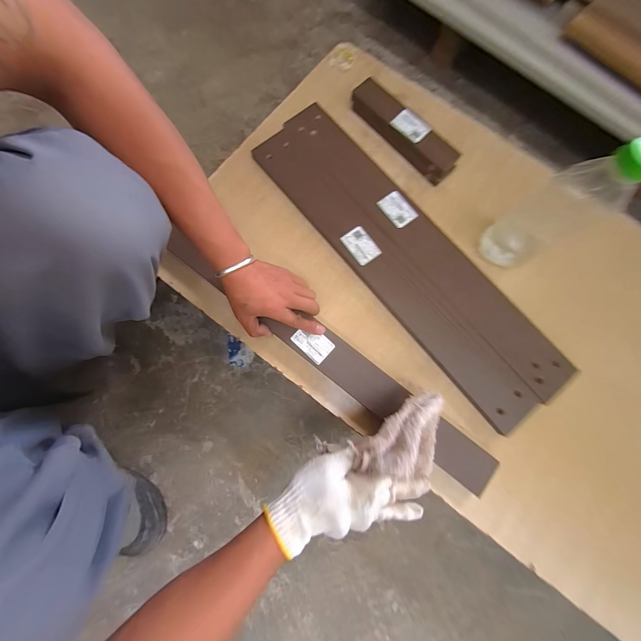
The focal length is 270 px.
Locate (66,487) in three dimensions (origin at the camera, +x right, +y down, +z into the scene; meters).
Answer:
(-0.203, 0.133, 0.216)

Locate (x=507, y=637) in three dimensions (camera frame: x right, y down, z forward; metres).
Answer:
(0.317, 0.537, 0.459)

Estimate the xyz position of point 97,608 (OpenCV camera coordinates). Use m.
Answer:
(-0.357, 0.462, 0.434)

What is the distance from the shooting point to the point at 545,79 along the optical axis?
572mm

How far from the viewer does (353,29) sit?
0.697 meters

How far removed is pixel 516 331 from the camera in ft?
1.371

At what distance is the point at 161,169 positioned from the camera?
0.920ft

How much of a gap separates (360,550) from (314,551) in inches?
3.22

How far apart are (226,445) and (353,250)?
423 millimetres

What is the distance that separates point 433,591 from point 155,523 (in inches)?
19.35

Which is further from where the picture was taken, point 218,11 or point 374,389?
point 218,11

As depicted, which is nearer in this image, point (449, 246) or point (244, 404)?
point (449, 246)

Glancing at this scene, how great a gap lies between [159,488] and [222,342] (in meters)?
0.282

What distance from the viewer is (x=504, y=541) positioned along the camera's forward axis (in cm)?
38.6

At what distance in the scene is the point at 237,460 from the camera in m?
0.504

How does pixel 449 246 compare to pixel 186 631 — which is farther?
pixel 449 246

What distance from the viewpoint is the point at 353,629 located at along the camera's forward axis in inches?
18.01

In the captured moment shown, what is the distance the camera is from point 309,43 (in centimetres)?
65.9

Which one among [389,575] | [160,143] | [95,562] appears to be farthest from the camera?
[389,575]

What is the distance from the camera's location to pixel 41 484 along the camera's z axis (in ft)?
0.666

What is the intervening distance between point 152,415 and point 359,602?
49.3 cm

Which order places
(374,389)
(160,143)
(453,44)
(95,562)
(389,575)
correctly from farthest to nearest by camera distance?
1. (453,44)
2. (389,575)
3. (374,389)
4. (160,143)
5. (95,562)

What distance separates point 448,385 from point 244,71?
847 mm
